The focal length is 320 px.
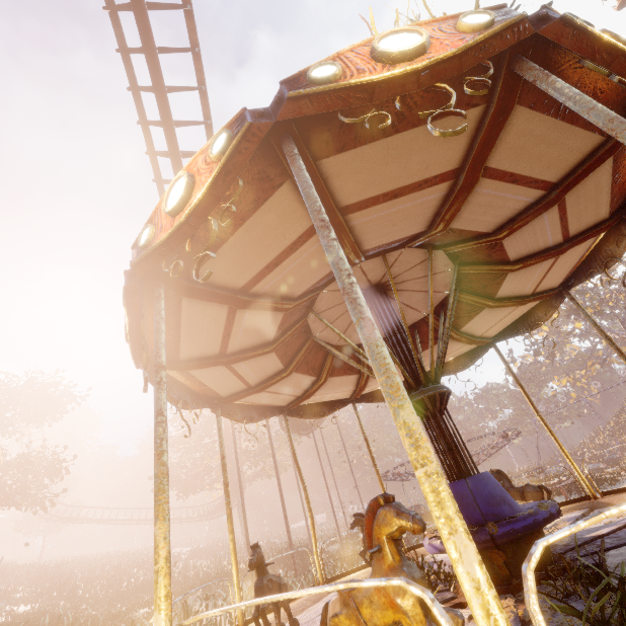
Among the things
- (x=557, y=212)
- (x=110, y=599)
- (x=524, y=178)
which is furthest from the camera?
(x=110, y=599)

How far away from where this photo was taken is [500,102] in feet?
8.98

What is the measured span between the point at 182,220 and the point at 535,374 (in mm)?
81547

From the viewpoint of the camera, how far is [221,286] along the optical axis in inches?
144

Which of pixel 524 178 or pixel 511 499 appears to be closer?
pixel 524 178

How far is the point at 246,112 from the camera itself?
2.46m

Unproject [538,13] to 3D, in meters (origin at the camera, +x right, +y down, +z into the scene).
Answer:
(1.70, -2.26, 2.47)

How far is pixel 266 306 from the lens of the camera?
4110 millimetres

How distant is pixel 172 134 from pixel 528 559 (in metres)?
12.2

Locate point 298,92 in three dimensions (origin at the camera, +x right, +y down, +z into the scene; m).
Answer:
(-0.11, -1.54, 2.27)

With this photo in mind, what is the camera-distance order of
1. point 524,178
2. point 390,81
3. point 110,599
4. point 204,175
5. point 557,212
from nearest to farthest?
point 390,81, point 204,175, point 524,178, point 557,212, point 110,599

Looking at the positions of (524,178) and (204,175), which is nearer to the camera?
(204,175)

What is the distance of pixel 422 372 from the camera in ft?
16.0

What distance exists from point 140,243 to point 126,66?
1036 centimetres

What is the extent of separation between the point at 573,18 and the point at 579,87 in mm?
831

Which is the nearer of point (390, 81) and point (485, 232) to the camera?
point (390, 81)

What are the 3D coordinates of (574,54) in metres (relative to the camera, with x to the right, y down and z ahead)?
(2.18, -2.16, 2.74)

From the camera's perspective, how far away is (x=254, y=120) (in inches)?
94.7

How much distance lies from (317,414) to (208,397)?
301 centimetres

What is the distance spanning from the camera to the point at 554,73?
9.26 ft

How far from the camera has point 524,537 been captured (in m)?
3.42

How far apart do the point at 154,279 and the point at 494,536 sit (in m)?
4.35

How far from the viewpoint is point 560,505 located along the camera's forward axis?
6.36 m
